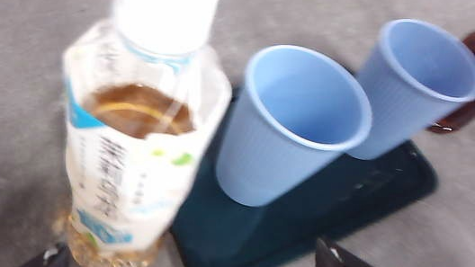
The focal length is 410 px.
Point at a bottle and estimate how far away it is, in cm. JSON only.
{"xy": [147, 86], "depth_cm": 14.1}
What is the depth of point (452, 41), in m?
0.331
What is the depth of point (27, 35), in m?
0.369
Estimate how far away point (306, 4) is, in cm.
50.6
